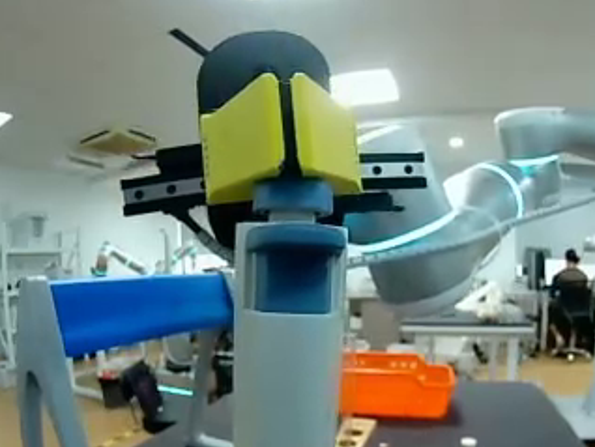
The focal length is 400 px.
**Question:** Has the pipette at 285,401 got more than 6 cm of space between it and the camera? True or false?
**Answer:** True.

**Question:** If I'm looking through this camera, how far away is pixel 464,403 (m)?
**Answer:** 0.679 m.

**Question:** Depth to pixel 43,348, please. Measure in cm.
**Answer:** Pixel 43,348 sits about 25.2 cm away.

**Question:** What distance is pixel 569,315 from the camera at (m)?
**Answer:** About 3.745 m.

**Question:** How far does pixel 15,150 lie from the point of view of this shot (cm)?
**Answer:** It's about 368.6 cm away.

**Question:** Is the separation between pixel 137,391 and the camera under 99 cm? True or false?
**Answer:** False.

